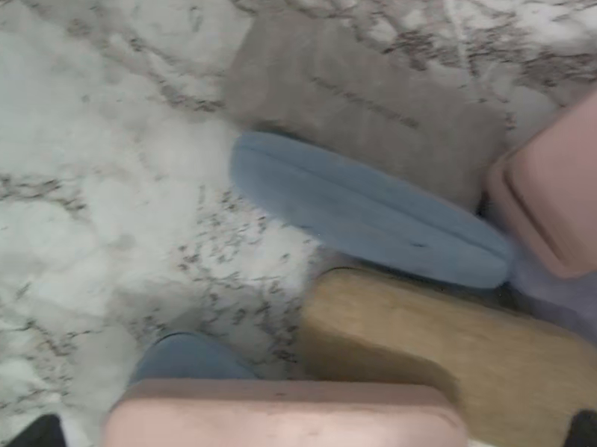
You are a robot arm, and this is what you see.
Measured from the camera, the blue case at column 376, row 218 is 25 centimetres away.
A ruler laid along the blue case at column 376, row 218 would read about 15 centimetres.
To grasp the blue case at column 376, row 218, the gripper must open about 5 centimetres.
